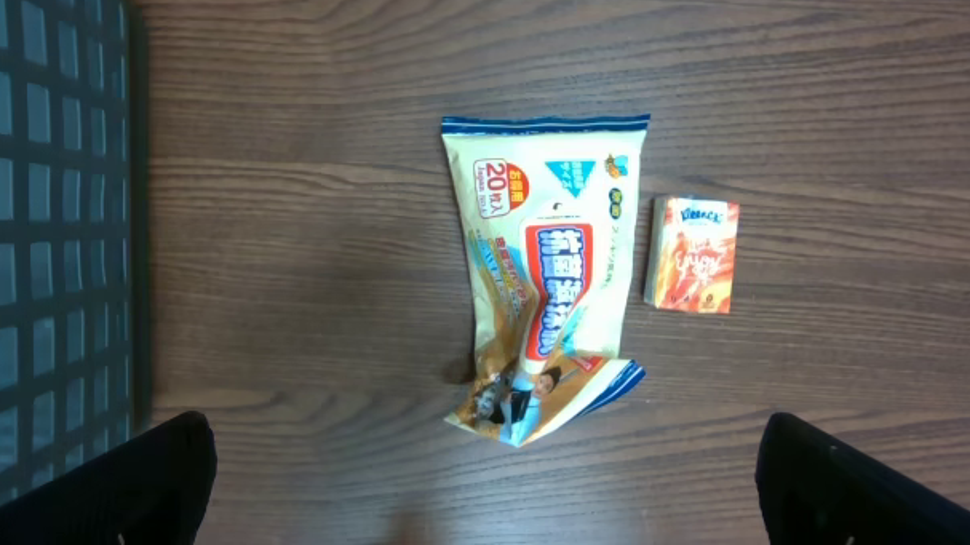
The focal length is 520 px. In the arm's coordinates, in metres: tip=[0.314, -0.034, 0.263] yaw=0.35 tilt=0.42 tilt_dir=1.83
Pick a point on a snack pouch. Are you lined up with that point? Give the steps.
Snack pouch: at (544, 170)
Going straight down, the gripper lands at: (460, 292)
Gap right in the image ≈ 0.053 m
Gap up in the image ≈ 0.081 m
Image right, in the arm's axes = (cos(yaw), sin(yaw)) = (cos(0.35), sin(0.35)) = (0.939, 0.343)
Image up, in the arm's axes = (-sin(yaw), cos(yaw)) = (-0.343, 0.939)
Move = gap right * image right + gap up * image up = 0.053 * (0.939, 0.343) + 0.081 * (-0.343, 0.939) = (0.022, 0.094) m
New position = tip + move = (0.314, -0.034) + (0.022, 0.094) = (0.336, 0.060) m
Length of the move = sqrt(0.022^2 + 0.094^2) = 0.097 m
Lined up (within 0.02 m)? 0.097 >= 0.02, so no
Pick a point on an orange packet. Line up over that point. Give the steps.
Orange packet: at (689, 278)
Going straight down, the gripper lands at: (460, 292)
Gap right in the image ≈ 0.150 m
Gap up in the image ≈ 0.012 m
Image right, in the arm's axes = (cos(yaw), sin(yaw)) = (cos(0.35), sin(0.35)) = (0.939, 0.343)
Image up, in the arm's axes = (-sin(yaw), cos(yaw)) = (-0.343, 0.939)
Move = gap right * image right + gap up * image up = 0.150 * (0.939, 0.343) + 0.012 * (-0.343, 0.939) = (0.137, 0.063) m
New position = tip + move = (0.314, -0.034) + (0.137, 0.063) = (0.451, 0.029) m
Length of the move = sqrt(0.137^2 + 0.063^2) = 0.151 m
Lined up before moving (within 0.02 m)? 0.151 >= 0.02, so no
